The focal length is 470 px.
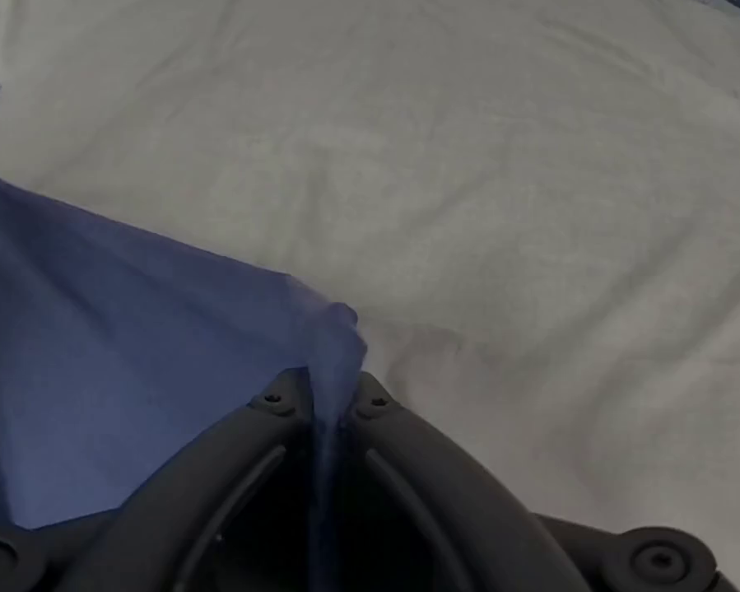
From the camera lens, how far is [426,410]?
0.213 metres

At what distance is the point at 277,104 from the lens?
0.324 m

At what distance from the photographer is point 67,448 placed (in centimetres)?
17.9

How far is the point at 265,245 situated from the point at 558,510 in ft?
0.658

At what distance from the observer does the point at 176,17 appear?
40.9 cm

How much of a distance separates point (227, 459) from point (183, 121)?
303 mm

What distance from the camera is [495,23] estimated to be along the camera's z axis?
1.357 feet

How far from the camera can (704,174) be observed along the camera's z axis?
0.977ft

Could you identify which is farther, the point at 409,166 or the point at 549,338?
the point at 409,166

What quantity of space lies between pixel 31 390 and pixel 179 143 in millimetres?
194

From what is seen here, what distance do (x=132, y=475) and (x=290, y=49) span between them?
0.358 meters

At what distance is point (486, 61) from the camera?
370mm

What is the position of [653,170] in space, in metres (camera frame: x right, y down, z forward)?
(0.211, -0.080, 0.299)

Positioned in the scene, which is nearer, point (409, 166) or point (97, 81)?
point (409, 166)

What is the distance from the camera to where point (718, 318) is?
0.774 feet

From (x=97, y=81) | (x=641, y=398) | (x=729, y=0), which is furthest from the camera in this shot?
(x=729, y=0)

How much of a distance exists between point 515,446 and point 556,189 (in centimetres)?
16.8

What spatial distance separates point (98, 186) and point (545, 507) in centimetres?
31.5

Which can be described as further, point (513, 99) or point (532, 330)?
point (513, 99)

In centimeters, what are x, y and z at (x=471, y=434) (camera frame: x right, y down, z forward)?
(4.6, 6.4, 20.8)

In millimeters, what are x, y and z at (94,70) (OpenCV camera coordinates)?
(-261, -199, 349)

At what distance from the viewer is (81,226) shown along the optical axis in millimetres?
224

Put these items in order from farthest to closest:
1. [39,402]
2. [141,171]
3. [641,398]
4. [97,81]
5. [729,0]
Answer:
[729,0] > [97,81] > [141,171] > [641,398] > [39,402]
